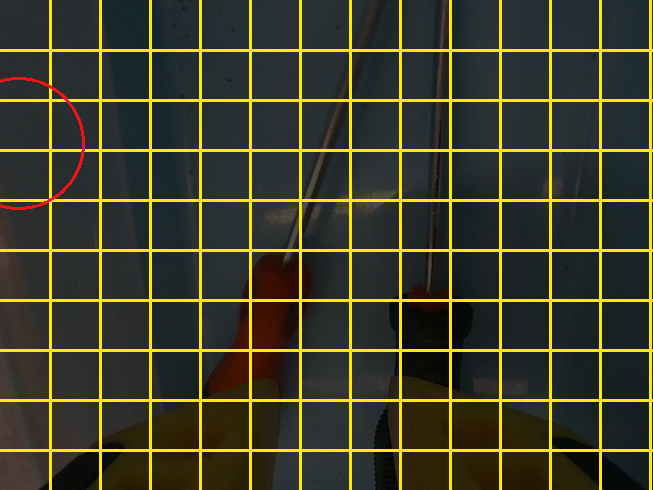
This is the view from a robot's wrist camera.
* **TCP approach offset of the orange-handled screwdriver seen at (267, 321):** 3.9 cm.
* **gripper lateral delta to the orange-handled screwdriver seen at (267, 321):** Left by 2.1 cm.
